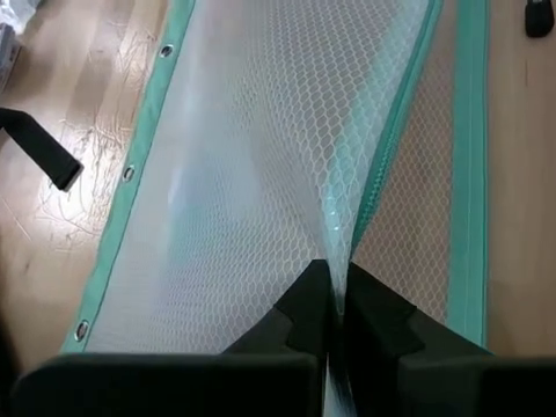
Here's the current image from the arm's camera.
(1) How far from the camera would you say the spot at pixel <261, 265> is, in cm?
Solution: 19.4
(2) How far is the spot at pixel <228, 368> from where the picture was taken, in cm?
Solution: 3.4
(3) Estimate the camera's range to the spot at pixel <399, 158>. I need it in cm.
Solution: 20.4
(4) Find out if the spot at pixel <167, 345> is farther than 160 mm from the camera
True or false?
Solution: true
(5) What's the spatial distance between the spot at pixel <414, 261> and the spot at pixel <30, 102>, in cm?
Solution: 40.0
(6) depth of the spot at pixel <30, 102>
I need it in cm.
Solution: 38.9
